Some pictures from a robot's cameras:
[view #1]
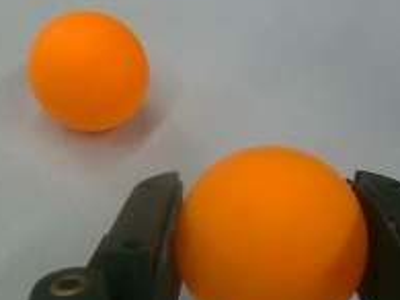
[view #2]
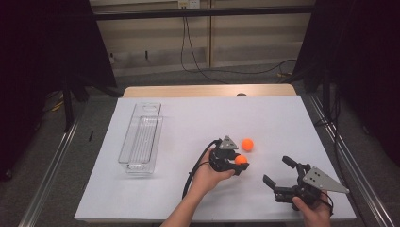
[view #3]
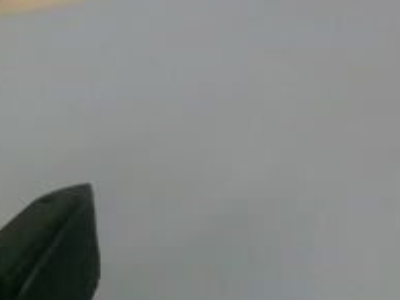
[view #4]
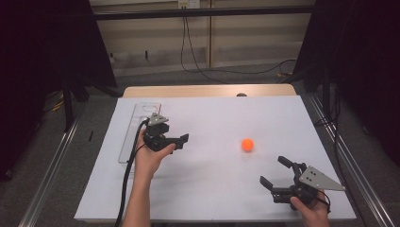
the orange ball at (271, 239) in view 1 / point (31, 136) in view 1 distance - 11.9 cm.
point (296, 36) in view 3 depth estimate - 33.3 cm.
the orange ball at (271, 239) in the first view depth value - 6.7 cm.
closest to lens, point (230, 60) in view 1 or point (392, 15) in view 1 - Point (230, 60) in view 1.
